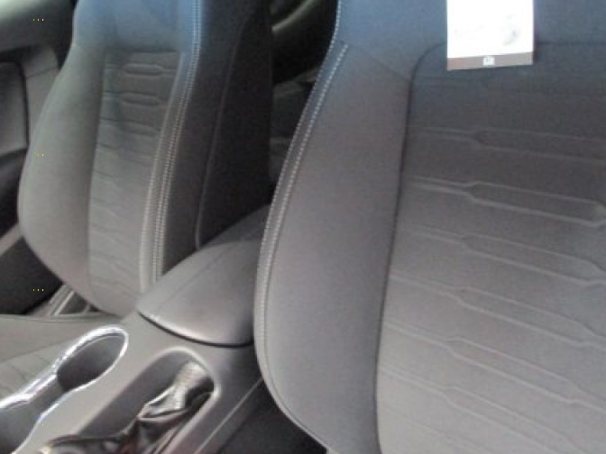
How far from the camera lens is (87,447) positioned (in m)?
0.69

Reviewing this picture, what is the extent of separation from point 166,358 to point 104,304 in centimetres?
50

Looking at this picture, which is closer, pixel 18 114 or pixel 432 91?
pixel 432 91

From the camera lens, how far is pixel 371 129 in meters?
0.67

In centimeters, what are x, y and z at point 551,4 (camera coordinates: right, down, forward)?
(25, -23, 54)

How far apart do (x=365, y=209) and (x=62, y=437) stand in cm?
46

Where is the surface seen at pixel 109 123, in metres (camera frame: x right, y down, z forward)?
(-0.40, -0.22, 1.14)

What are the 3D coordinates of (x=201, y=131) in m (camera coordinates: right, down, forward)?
(-0.18, -0.17, 0.95)

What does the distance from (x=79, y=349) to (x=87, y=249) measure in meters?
0.41

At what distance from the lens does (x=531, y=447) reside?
24.7 inches

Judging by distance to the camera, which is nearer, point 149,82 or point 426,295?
point 426,295

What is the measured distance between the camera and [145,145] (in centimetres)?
105

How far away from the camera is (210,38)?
3.04ft

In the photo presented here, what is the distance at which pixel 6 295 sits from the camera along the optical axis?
4.70ft

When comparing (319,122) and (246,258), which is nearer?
(319,122)

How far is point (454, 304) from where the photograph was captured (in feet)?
2.14

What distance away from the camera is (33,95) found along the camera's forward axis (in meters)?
1.49

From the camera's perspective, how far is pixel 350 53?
667mm

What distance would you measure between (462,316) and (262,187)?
57 cm

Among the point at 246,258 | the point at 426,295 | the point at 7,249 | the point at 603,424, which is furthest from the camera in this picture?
the point at 7,249

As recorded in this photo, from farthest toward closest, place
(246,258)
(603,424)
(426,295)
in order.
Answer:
1. (246,258)
2. (426,295)
3. (603,424)

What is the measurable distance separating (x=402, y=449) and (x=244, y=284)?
316mm

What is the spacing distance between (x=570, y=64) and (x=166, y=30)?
0.73 meters
